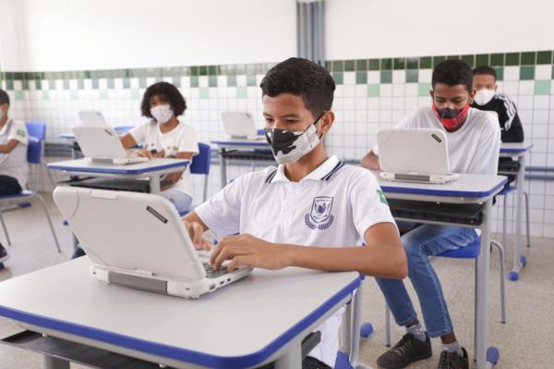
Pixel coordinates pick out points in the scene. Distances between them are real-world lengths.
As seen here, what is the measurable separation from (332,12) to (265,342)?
4.65 meters

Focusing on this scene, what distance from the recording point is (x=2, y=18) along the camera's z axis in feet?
22.3

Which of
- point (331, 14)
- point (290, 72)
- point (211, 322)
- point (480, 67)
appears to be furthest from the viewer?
point (331, 14)

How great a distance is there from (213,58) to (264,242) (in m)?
4.86

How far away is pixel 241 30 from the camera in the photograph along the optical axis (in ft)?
18.5

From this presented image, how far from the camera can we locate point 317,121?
1.58m

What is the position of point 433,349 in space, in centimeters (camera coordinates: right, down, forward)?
(74, 77, 263)

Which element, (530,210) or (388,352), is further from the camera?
(530,210)

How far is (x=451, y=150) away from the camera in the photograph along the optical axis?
9.20 feet

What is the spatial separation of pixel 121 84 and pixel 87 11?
3.15ft

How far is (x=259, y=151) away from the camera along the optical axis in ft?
15.5

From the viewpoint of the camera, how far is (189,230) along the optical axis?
1487 mm

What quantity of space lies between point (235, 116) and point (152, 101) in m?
1.11

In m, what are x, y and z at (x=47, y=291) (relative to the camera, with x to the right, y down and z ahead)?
(-0.49, 0.23, 1.20)

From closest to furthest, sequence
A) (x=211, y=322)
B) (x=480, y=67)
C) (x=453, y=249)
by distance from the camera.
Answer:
(x=211, y=322) → (x=453, y=249) → (x=480, y=67)

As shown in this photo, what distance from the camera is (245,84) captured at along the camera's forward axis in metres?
5.70

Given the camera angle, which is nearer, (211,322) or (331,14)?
(211,322)

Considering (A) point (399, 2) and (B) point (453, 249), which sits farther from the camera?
(A) point (399, 2)

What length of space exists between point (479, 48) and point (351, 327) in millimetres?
3655

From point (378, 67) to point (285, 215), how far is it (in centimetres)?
378

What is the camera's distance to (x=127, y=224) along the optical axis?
1089 millimetres

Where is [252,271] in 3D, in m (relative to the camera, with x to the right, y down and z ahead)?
(-0.06, 0.20, 1.30)

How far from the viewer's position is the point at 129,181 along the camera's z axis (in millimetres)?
3584
